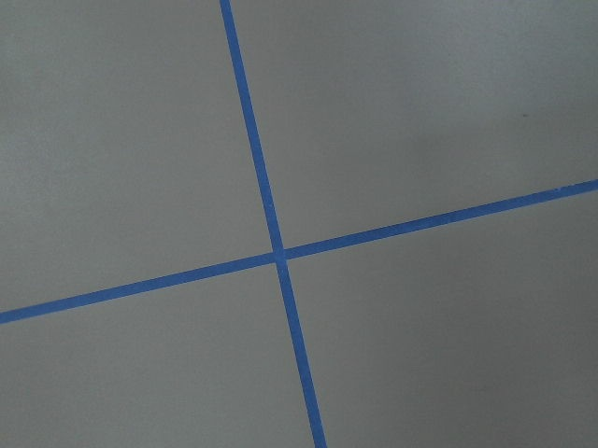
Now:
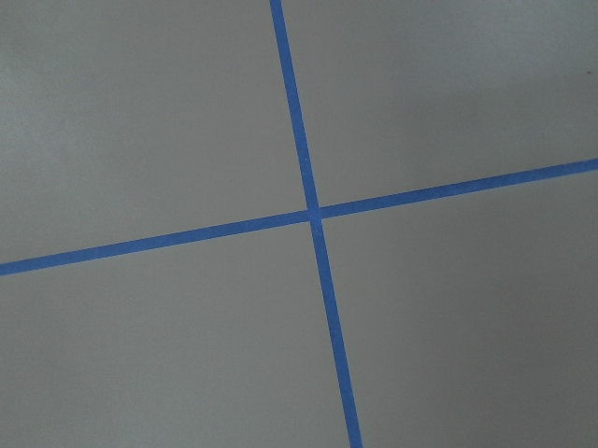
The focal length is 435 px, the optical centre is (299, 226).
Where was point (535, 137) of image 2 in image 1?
[479, 176]
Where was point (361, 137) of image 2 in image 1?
[319, 183]
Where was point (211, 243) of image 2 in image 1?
[184, 287]
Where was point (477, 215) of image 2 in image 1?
[430, 250]
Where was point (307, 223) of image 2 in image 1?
[273, 265]
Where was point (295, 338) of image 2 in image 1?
[266, 374]
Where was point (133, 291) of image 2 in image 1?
[112, 336]
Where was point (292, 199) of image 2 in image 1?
[259, 242]
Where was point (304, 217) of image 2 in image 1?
[270, 258]
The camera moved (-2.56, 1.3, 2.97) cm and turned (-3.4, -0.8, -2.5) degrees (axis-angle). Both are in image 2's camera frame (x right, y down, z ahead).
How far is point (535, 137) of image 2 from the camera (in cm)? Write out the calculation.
In image 1: (479, 176)
Lens distortion: small
With the camera's turn undone = (479, 176) rotated by (3.4, 0.8, 2.5) degrees = (490, 157)
Disparity in x = 490 - 535 = -45 px
Pixels from centre = 490 - 299 = 191 px
Depth = (focal length * move right - pixels from centre * move ahead) / disparity = (435 * (-2.56) - 191 * 2.97) / (-45) = (-1113.6 - 567.27) / (-45) = -1680.87 / (-45) = 37.4 cm
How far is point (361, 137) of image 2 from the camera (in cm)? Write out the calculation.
In image 1: (319, 183)
Lens distortion: small
With the camera's turn undone = (319, 183) rotated by (3.4, 0.8, 2.5) degrees = (328, 158)
Disparity in x = 328 - 361 = -33 px
Pixels from centre = 328 - 299 = 29 px
Depth = (focal length * move right - pixels from centre * move ahead) / disparity = (435 * (-2.56) - 29 * 2.97) / (-33) = (-1113.6 - 86.13) / (-33) = -1199.73 / (-33) = 36.4 cm
